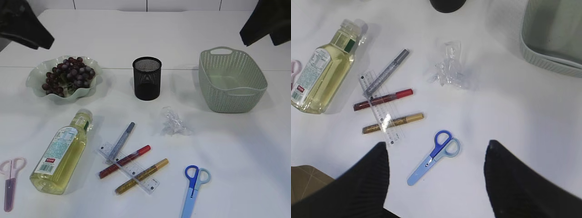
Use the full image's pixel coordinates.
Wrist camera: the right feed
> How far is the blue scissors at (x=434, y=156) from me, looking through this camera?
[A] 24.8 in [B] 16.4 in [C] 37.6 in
B
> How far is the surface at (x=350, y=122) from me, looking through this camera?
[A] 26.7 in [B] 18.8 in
B
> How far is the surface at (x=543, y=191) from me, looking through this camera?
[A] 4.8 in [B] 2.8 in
B
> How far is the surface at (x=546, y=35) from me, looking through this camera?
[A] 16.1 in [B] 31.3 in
A
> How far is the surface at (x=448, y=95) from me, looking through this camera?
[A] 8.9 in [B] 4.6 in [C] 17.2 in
C
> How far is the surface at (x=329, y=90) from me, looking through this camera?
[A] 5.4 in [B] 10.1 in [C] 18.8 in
C
